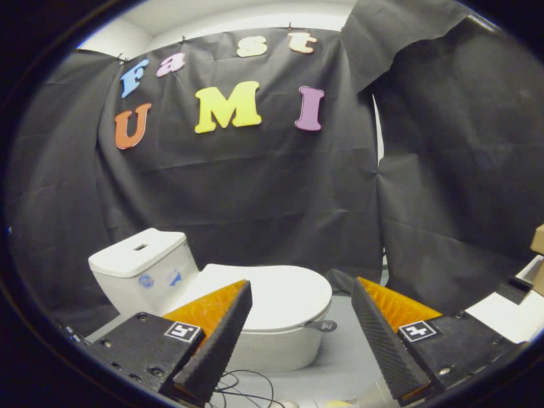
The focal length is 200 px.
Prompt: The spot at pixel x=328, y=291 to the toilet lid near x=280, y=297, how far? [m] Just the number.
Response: 0.132

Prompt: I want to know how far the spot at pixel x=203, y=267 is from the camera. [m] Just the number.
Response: 1.206

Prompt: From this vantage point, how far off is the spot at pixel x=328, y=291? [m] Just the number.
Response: 0.473

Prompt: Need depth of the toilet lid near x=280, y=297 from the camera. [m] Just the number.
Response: 0.488

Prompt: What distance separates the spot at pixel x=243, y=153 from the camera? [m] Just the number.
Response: 1.071

